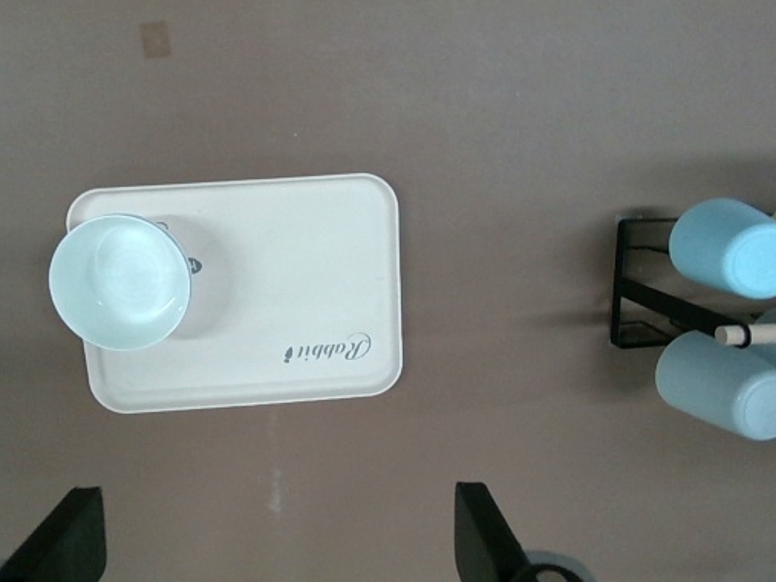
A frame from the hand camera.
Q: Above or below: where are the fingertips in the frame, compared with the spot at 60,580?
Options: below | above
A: above
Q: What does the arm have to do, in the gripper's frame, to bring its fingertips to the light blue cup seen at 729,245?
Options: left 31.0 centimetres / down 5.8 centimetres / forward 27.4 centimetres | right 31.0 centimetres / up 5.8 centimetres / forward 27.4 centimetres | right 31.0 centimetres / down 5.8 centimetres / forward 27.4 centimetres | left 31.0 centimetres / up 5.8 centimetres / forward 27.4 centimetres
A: right 31.0 centimetres / up 5.8 centimetres / forward 27.4 centimetres
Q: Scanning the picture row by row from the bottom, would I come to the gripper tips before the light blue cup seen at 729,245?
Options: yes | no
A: yes
